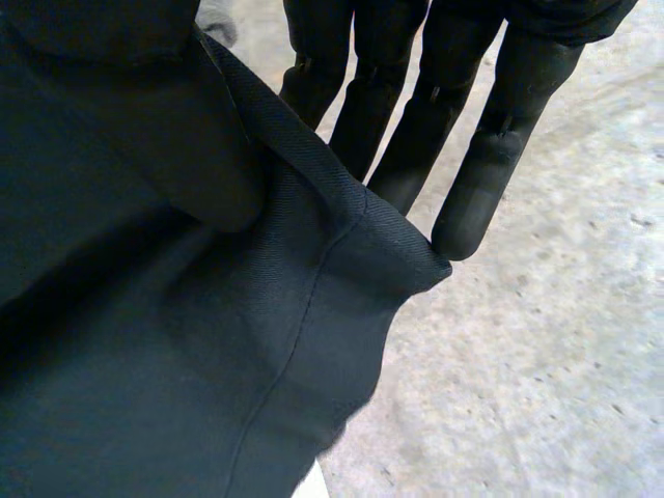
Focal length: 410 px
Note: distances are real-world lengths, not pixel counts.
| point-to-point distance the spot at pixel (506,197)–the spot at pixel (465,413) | 12.8 in |
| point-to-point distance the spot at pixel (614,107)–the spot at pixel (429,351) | 17.3 in |
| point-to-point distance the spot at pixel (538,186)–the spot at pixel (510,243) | 3.6 in |
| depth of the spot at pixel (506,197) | 24.1 in |
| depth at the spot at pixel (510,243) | 23.7 in |
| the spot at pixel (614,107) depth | 22.4 in |
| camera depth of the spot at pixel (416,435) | 24.5 in |
